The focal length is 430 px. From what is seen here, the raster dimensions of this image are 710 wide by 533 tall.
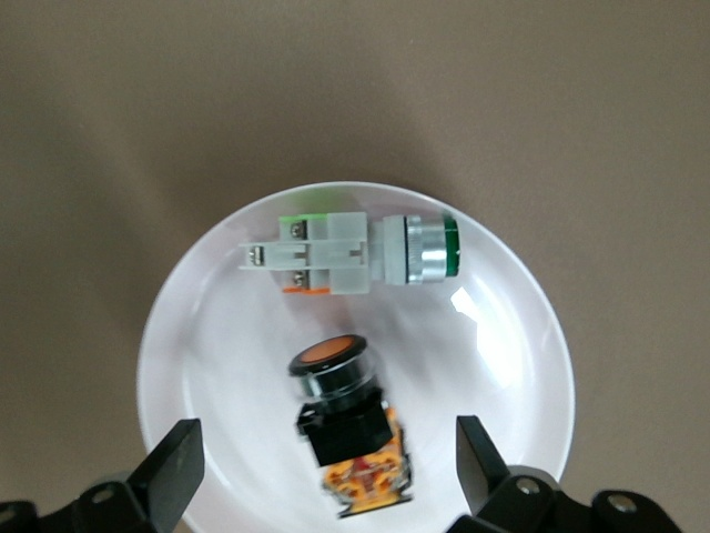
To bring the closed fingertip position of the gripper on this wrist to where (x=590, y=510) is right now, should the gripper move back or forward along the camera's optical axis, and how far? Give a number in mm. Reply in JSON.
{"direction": "back", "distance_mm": 64}

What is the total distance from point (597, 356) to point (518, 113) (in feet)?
0.36

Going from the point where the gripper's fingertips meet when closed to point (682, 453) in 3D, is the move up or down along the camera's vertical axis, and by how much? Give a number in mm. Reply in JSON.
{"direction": "down", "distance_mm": 21}

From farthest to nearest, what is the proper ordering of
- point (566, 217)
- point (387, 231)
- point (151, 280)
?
point (151, 280), point (566, 217), point (387, 231)

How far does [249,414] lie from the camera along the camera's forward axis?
0.660ft

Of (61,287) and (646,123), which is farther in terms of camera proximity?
(61,287)

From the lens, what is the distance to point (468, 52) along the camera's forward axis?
17.9cm

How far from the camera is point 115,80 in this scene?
196 millimetres

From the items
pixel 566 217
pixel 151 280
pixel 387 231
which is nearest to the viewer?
pixel 387 231

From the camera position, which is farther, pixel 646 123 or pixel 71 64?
pixel 71 64

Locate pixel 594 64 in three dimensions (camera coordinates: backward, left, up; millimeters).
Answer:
(-175, -97, 84)

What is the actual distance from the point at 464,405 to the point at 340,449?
0.191ft

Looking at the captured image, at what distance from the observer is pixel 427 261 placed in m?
0.16

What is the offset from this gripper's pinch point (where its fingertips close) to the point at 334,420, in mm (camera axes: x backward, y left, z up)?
(-6, -2, 0)

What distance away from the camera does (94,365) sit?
0.21 meters

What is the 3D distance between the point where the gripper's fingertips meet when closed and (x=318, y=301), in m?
0.05

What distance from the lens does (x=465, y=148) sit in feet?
0.60

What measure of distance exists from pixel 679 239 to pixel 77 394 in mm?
286

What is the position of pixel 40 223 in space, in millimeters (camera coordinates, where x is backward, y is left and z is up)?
(-205, 153, 22)

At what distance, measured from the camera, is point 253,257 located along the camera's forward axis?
0.16 meters

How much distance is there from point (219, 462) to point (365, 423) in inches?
3.29

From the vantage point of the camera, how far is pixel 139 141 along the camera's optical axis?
197mm

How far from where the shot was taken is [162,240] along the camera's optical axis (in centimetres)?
20.0

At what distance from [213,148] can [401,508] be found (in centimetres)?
18.5

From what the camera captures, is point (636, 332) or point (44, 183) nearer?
point (636, 332)

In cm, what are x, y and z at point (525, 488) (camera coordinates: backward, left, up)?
(-10.2, -4.0, -5.3)

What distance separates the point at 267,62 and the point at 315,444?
0.536 ft
